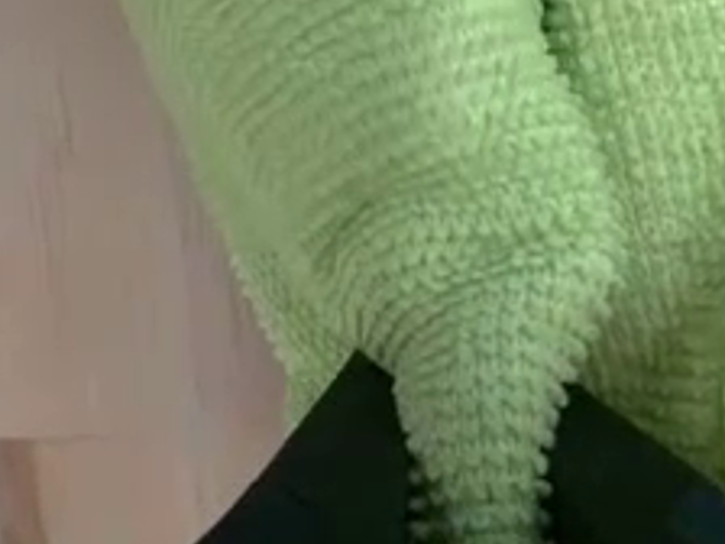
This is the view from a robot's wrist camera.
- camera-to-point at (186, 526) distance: 14.6 centimetres.
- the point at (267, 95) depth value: 10.6 centimetres.
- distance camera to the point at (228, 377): 14.0 centimetres.
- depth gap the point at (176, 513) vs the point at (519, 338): 5.6 centimetres.
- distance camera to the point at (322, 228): 10.4 centimetres.
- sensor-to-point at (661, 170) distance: 9.6 centimetres.
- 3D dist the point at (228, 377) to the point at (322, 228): 4.3 centimetres.
